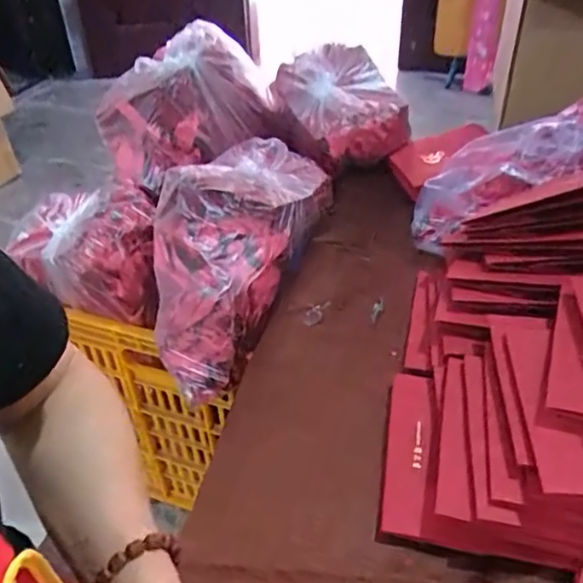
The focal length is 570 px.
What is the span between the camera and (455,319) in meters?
0.492

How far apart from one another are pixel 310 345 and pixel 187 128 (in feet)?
1.154

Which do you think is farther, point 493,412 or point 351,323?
point 351,323

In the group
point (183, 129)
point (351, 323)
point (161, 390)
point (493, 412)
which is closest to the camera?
point (493, 412)

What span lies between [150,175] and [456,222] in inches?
16.09

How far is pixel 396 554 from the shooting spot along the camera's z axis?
37.4 centimetres

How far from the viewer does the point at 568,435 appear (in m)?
0.357

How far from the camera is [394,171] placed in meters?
0.780

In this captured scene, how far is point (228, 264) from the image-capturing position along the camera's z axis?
0.604 meters

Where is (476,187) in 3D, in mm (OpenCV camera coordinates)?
(209, -118, 645)

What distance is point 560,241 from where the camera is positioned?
0.494 m

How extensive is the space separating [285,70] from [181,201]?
0.322 meters

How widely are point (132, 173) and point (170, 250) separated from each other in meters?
0.208

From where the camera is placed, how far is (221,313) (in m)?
0.617

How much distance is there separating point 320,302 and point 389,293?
2.78 inches

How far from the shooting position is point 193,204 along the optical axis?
61.9 cm

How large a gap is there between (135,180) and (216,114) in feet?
0.471

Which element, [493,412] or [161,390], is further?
[161,390]

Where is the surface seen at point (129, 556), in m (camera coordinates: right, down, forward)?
(-0.082, 0.133, 0.287)

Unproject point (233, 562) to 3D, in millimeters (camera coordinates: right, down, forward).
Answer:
(-38, 180, 379)

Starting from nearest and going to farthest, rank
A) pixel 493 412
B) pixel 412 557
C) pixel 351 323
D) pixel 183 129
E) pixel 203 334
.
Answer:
pixel 412 557
pixel 493 412
pixel 351 323
pixel 203 334
pixel 183 129

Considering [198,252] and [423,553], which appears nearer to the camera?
[423,553]

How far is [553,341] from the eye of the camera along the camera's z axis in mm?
422
